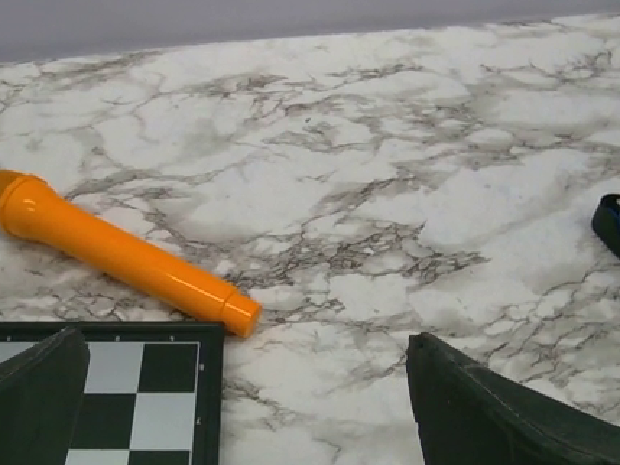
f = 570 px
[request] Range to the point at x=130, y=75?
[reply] 578 mm
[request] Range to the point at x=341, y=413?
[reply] 353 mm
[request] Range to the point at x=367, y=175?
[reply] 498 mm
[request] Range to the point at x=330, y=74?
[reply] 593 mm
